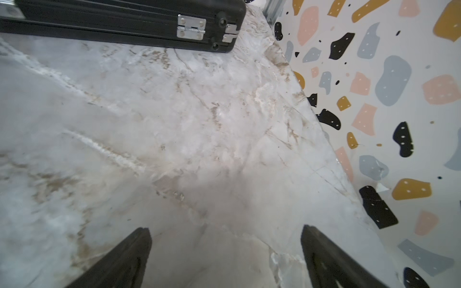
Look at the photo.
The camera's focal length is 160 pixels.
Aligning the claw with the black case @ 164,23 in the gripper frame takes 7 centimeters left and 12 centimeters up.
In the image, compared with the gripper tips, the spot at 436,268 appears lower.
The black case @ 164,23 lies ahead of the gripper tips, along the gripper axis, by 15 centimeters.
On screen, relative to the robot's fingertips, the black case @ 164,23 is higher.
